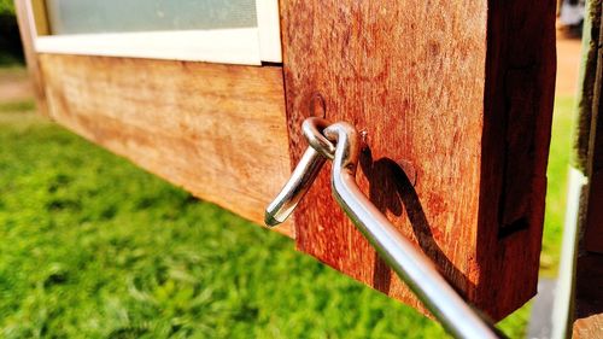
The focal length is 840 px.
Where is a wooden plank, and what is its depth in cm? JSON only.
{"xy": [180, 122], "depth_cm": 82.1}
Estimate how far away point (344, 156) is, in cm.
52.3
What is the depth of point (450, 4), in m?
0.484
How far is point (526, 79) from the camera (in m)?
0.501
